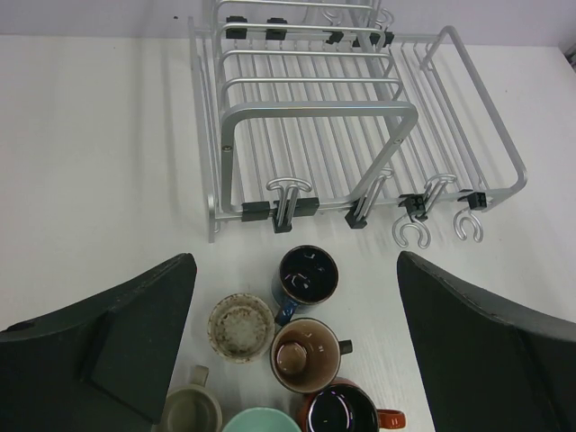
The translation of the dark brown cup at column 307, row 351 that puts it where the rack at column 310, row 126 is, in camera coordinates, is 12 millimetres to the right, 292 millimetres up and 157 millimetres forward.
Relative to the orange-red mug at column 340, row 409, the rack at column 310, row 126 in camera depth is farther.
Best lateral move for the gripper to line up with the orange-red mug at column 340, row 409: right.
For the orange-red mug at column 340, row 409 versus the dark blue cup at column 304, row 281 in the camera frame, the vertical direction is down.
The sideways direction that takes the gripper toward the dark blue cup at column 304, row 281 is right.
